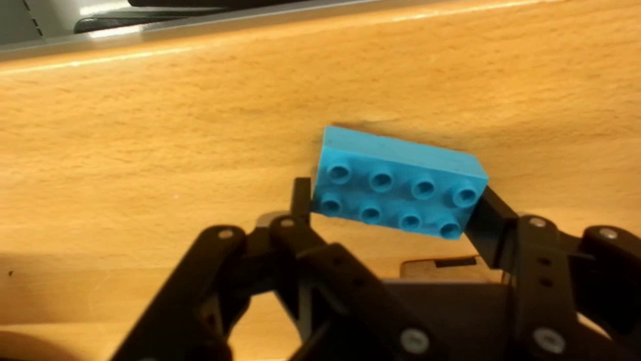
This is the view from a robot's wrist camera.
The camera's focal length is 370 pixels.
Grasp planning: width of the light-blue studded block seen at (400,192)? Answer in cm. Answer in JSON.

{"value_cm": 3.6}

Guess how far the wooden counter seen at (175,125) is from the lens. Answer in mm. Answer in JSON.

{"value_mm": 166}

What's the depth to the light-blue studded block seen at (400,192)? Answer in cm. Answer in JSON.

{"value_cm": 14.5}

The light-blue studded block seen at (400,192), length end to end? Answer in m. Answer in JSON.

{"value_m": 0.065}

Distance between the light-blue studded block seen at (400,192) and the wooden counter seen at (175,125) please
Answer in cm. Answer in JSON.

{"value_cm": 10.4}

